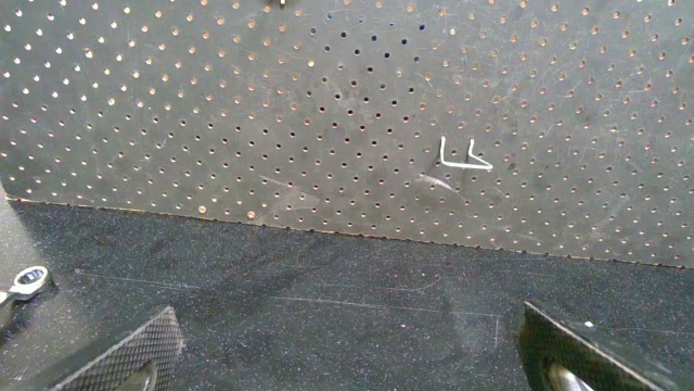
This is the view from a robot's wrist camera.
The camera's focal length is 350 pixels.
### Which has the larger distance to the camera, the point at (683, 151) or the point at (166, 303)?
(a) the point at (166, 303)
(b) the point at (683, 151)
(b)

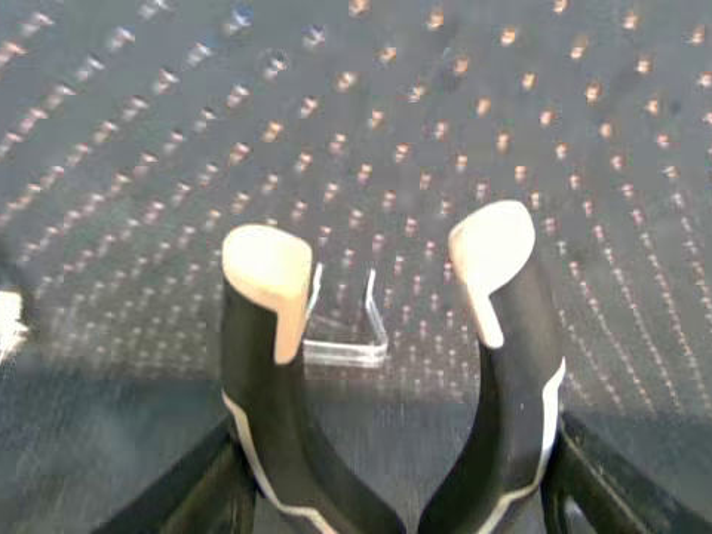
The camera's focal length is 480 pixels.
### Which has the larger distance to the camera, the point at (420, 275) or the point at (92, 46)?
(a) the point at (92, 46)
(b) the point at (420, 275)
(b)

